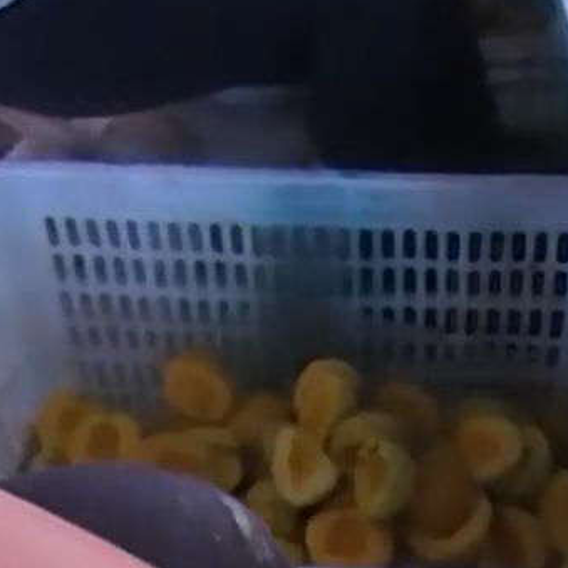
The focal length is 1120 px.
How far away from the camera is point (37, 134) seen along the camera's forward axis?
3.630 feet

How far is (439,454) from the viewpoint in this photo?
831 mm

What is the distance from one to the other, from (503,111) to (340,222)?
25.3 centimetres

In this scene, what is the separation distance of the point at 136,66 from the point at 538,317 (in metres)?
0.412

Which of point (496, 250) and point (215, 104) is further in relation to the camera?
point (215, 104)

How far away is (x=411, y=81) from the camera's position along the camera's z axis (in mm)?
1190

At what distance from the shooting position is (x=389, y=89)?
1.216 metres

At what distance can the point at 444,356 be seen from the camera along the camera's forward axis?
949mm

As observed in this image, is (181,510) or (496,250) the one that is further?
(496,250)

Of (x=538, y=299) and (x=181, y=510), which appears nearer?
(x=181, y=510)

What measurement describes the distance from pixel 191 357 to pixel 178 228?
5.45 inches

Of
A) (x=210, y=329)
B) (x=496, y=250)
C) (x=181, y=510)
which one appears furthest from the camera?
(x=210, y=329)

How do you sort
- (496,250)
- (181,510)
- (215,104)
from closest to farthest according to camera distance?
(181,510)
(496,250)
(215,104)

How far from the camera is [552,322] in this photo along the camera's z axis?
0.901m

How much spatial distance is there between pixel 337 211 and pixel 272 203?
50 millimetres

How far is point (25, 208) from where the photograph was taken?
0.903m

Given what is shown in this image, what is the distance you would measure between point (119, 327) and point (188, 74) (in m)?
0.227

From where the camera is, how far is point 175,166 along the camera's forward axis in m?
0.864

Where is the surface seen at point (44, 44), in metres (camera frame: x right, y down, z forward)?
(-0.210, -0.210, 0.974)

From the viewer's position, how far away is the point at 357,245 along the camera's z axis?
2.854ft

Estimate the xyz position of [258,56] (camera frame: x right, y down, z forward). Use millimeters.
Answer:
(-29, -263, 1273)

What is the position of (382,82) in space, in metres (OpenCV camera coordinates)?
(0.108, -0.220, 1.202)

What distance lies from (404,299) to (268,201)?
5.65 inches
